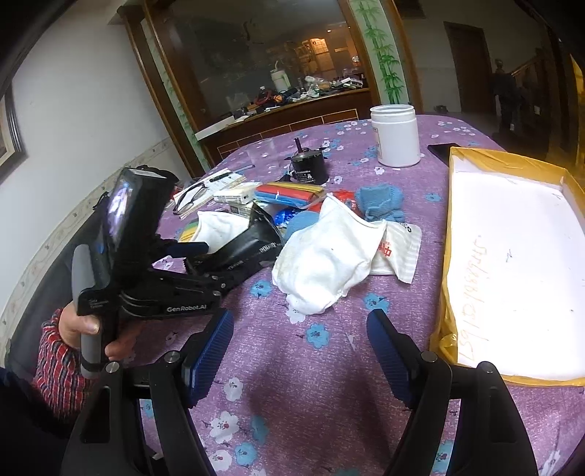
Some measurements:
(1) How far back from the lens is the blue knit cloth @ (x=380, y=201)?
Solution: That's 0.219 meters.
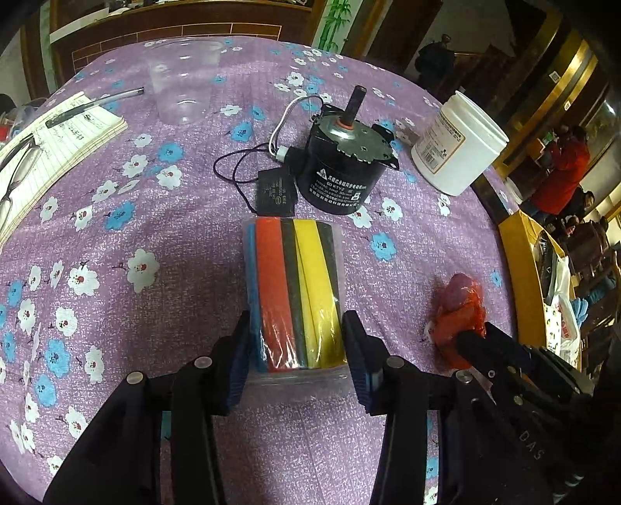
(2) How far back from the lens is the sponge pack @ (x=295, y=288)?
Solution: That's 0.113 meters.
